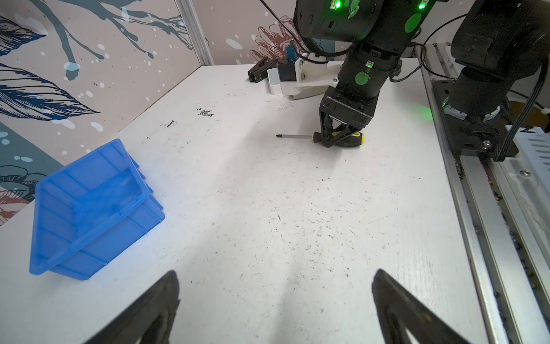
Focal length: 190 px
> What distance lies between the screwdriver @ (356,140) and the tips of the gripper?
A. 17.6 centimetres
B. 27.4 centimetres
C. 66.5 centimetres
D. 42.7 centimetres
B. 27.4 centimetres
